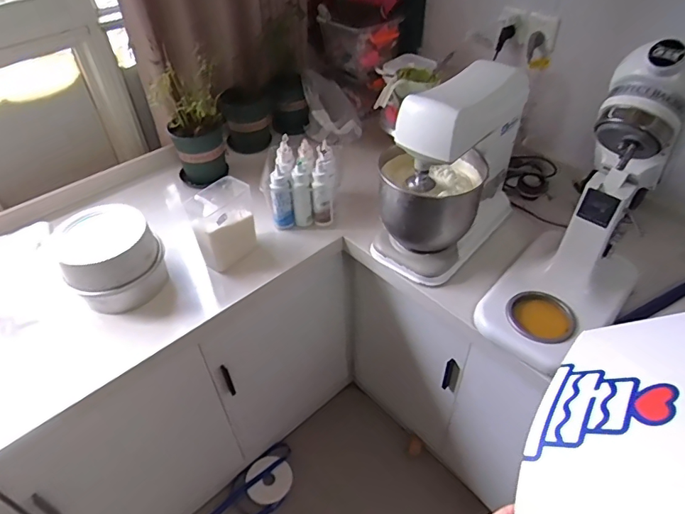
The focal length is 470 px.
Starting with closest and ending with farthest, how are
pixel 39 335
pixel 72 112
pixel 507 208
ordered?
pixel 39 335 → pixel 507 208 → pixel 72 112

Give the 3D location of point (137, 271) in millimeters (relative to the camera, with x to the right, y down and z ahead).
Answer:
(-438, 30, 1011)

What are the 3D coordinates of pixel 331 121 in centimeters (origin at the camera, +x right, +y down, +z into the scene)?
(-3.4, -43.5, 151.8)

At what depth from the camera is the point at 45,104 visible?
53.70 inches

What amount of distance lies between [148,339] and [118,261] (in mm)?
216

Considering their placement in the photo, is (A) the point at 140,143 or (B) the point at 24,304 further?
(A) the point at 140,143

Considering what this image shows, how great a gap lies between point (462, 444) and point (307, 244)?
28.15 inches

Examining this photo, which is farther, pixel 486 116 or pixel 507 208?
pixel 507 208

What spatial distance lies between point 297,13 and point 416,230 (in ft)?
3.029

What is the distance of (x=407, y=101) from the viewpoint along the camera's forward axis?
0.894m

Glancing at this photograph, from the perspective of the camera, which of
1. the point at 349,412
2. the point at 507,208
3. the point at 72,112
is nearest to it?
the point at 507,208

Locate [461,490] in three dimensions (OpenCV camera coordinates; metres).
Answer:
(0.373, 0.730, 1.479)

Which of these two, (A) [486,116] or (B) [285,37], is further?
(B) [285,37]

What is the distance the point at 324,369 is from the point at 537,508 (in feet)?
3.485

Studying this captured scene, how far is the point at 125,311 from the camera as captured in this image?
1.047m

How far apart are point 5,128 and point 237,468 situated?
1218mm

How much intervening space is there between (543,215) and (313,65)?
0.931 metres

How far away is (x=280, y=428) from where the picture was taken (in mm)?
1578

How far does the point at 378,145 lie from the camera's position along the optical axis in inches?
60.37

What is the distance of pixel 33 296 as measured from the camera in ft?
3.499

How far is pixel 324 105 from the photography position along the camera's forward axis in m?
1.481

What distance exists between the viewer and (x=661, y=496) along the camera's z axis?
0.488 meters

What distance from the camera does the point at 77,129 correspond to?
1443mm
